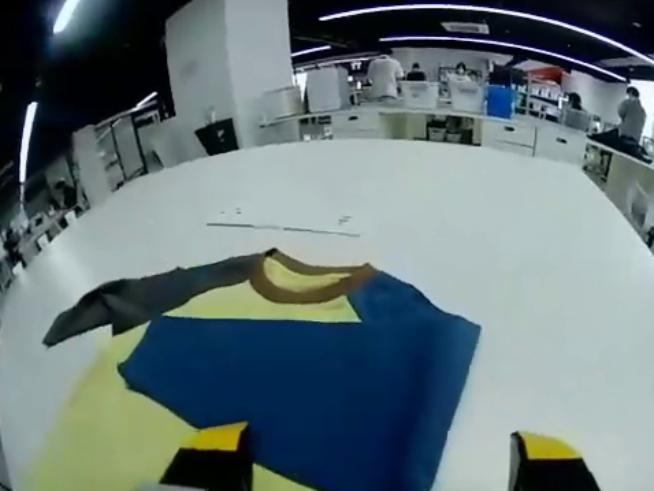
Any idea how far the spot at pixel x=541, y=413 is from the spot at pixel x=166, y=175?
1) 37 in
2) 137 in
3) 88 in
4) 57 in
4) 57 in
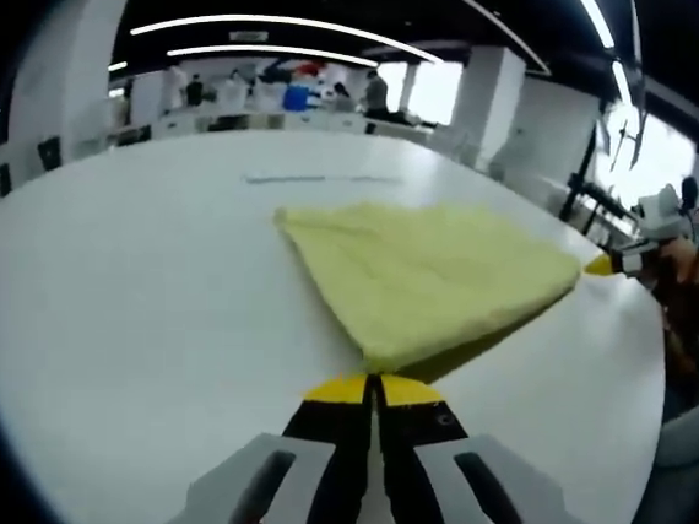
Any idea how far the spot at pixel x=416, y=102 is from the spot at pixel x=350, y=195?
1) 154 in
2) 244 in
2) 244 in
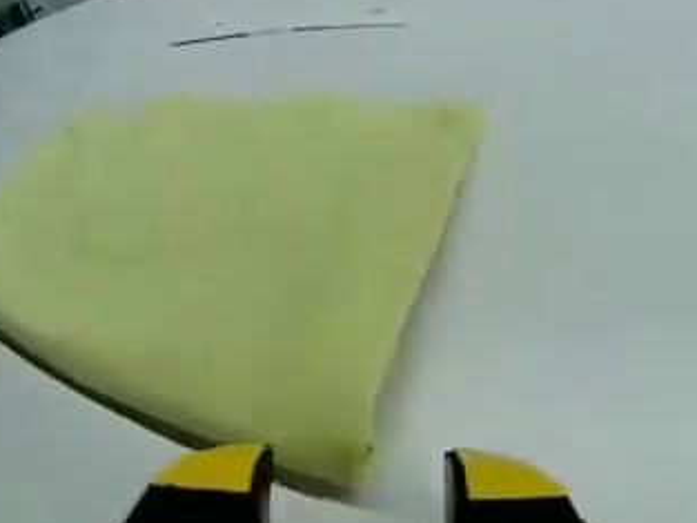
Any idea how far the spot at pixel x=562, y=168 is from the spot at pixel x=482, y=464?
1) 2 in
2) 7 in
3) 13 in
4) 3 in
2) 7 in
